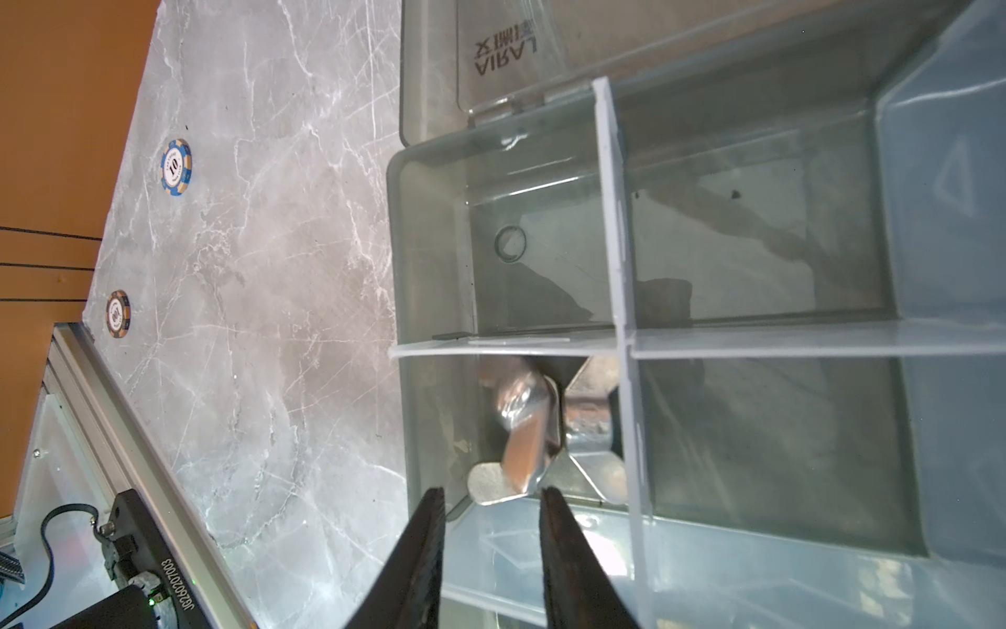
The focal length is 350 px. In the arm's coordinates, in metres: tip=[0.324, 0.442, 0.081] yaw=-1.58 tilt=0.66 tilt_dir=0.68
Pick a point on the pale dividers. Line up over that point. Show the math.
Pale dividers: at (614, 218)
Where the gripper would land: (539, 450)
Offset right in the picture ≈ 0.032 m
Offset up in the picture ≈ 0.069 m
Picture right, in the arm's axes = (cos(yaw), sin(yaw)) = (cos(-1.58), sin(-1.58)) = (-0.009, -1.000)
Picture up, in the arm's axes = (-sin(yaw), cos(yaw)) = (1.000, -0.009)
Move = offset right * picture right + offset up * picture up = 0.032 * (-0.009, -1.000) + 0.069 * (1.000, -0.009) = (0.069, -0.033) m
Goal = tip + move = (0.324, 0.442) + (0.069, -0.033) = (0.393, 0.409) m
Length of the move = sqrt(0.069^2 + (-0.033)^2) = 0.076 m
Already lined up (within 0.02 m)? 0.076 >= 0.02, so no
